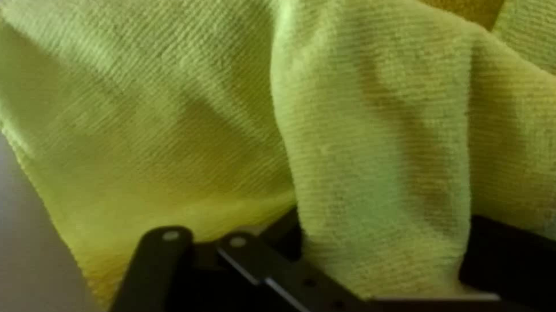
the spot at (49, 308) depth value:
18.2 cm
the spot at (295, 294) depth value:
9.3 cm
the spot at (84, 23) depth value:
13.4 cm
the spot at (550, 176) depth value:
11.4 cm
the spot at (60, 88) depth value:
14.8 cm
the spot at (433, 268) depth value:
12.2 cm
